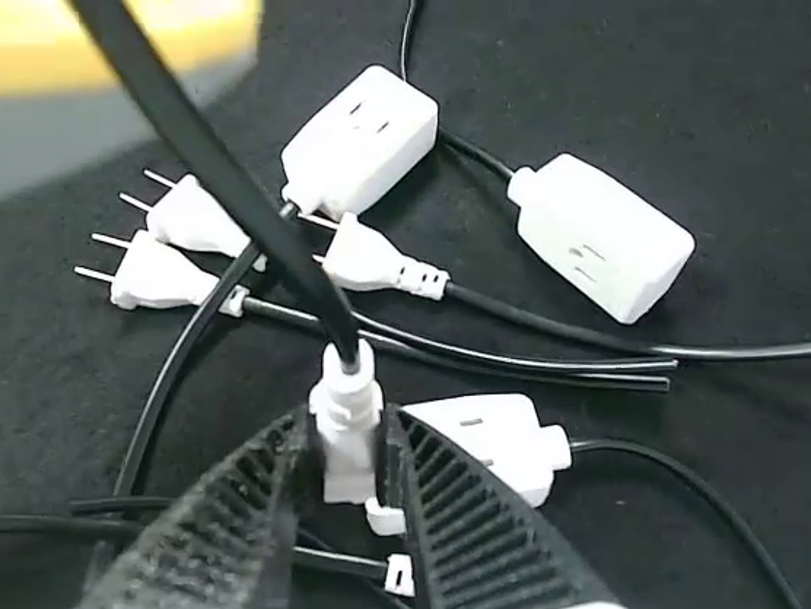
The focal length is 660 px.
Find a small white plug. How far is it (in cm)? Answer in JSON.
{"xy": [362, 262], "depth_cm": 20.2}
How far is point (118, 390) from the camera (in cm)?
19.9
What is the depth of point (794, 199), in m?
0.218
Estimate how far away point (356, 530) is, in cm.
18.1
